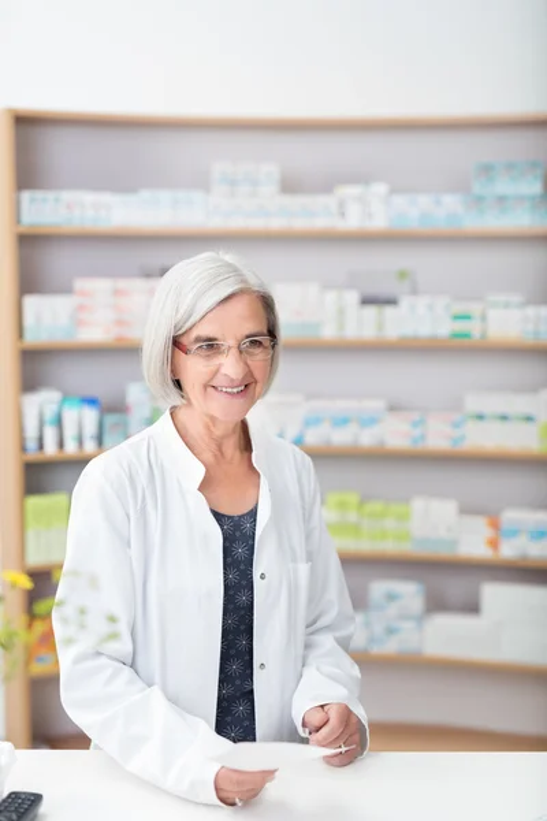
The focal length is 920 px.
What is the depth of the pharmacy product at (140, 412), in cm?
408.2
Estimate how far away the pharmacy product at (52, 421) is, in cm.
401.6
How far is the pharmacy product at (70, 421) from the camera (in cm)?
402.3
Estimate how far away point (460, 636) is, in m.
4.137
